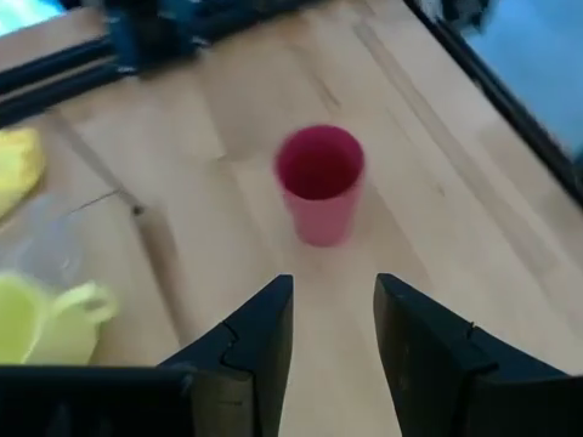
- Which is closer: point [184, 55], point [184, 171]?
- Point [184, 171]
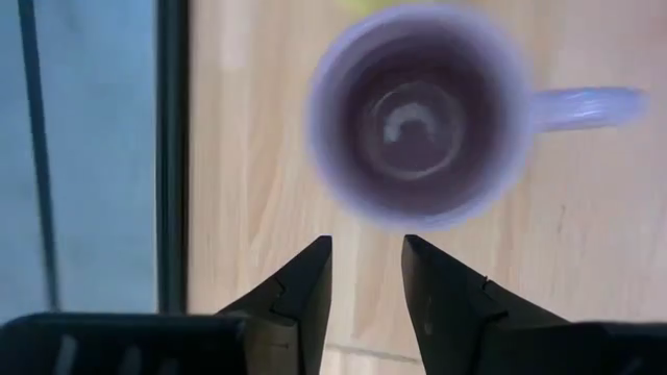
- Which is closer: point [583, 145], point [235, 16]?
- Point [583, 145]
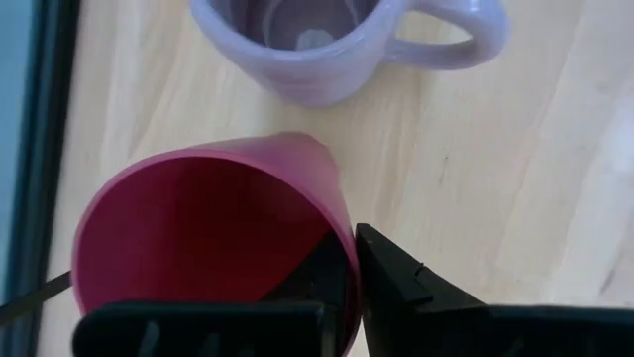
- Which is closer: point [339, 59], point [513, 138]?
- Point [339, 59]
